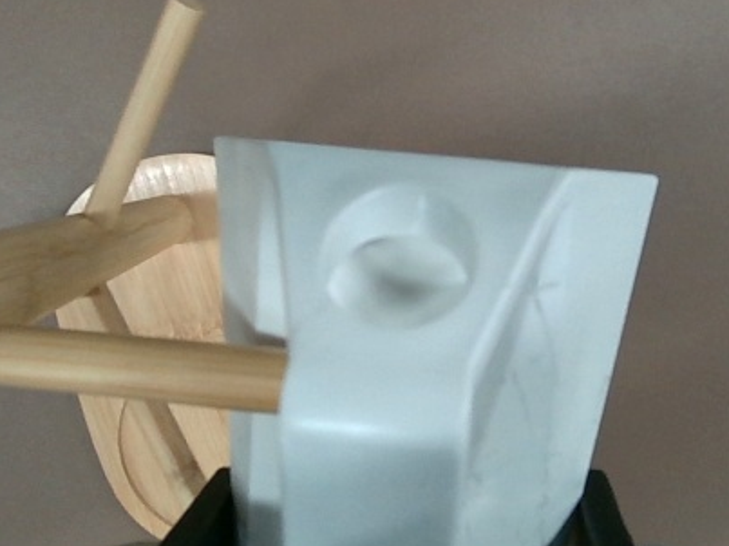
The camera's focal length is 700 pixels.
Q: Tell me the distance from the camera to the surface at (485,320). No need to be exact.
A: 5 in.
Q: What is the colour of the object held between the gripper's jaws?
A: The object held between the gripper's jaws is white.
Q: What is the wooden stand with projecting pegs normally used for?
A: Hanging mugs or cups
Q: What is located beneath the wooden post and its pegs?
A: A rounded wooden base is beneath the wooden post and its pegs.
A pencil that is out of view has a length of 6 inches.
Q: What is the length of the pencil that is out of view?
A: The pencil that is out of view is 6 inches long.
